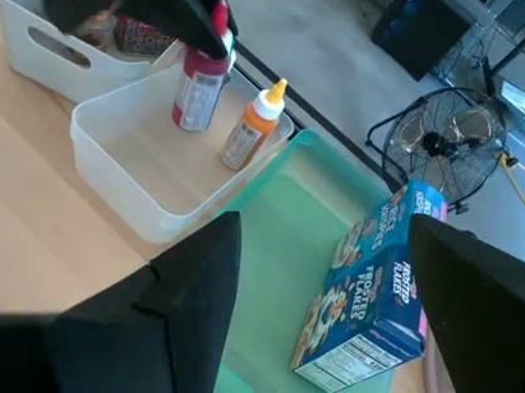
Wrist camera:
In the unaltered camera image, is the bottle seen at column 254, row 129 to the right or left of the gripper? left
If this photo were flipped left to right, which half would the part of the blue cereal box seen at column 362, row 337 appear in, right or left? left
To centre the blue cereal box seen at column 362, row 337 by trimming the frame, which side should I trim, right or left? left
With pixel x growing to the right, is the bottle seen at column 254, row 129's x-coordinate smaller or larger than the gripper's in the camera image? smaller
